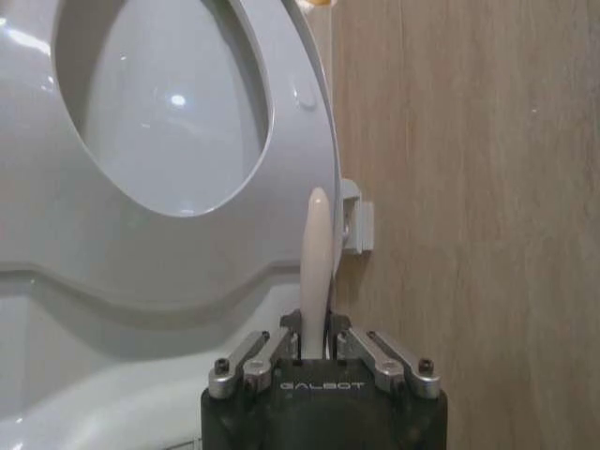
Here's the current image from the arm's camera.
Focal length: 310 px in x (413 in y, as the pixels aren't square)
Between point (x=188, y=193) and point (x=22, y=73), the one that lies farther from the camera is point (x=188, y=193).
Between point (x=93, y=386) and point (x=371, y=50), the greater distance from the camera belongs to point (x=371, y=50).
Point (x=352, y=284) has a depth from the camera of 72.6 centimetres.
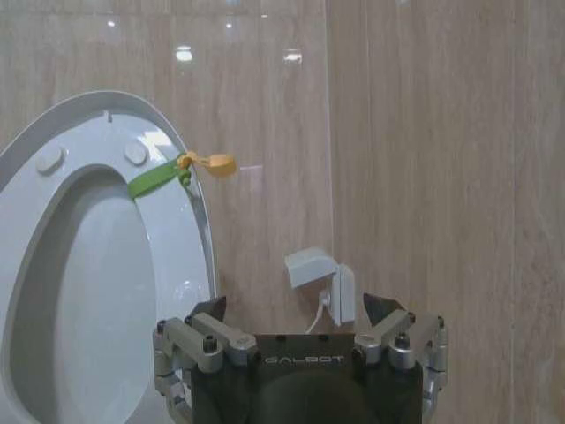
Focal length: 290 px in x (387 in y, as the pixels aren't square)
Between point (x=355, y=255) and point (x=421, y=268), the one that lies farther from the camera is point (x=355, y=255).
Between point (x=73, y=34) and point (x=64, y=317), the greater distance from the camera belongs to point (x=73, y=34).
Point (x=125, y=61) has a depth from the camera of 71.7 centimetres.
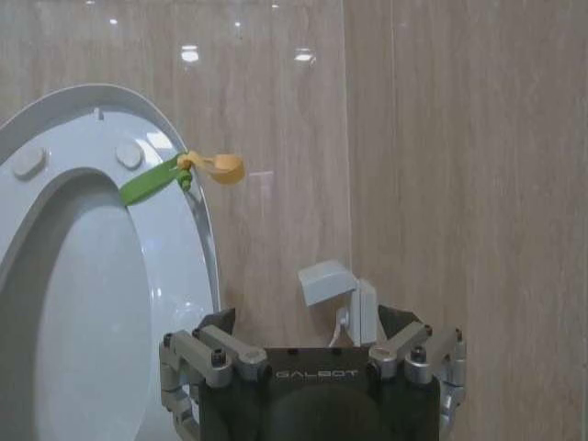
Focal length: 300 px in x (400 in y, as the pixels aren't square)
Between point (x=60, y=166) and point (x=195, y=60), the one that lies farther from the camera is point (x=195, y=60).
Between point (x=153, y=399) and point (x=372, y=100), the greater distance from the camera belongs to point (x=372, y=100).
Point (x=482, y=299) has a depth from the camera of 29.9 centimetres.
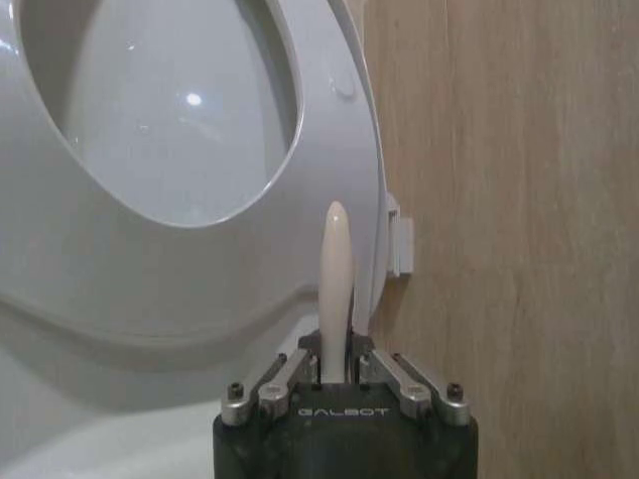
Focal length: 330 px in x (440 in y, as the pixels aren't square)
Between point (x=576, y=298) and point (x=117, y=100), the one that lies farther from the camera is point (x=576, y=298).
Between point (x=408, y=83) and point (x=469, y=32), the greater distance from the camera belongs to point (x=408, y=83).
Point (x=582, y=313) has a depth from the camera of 40.1 centimetres.
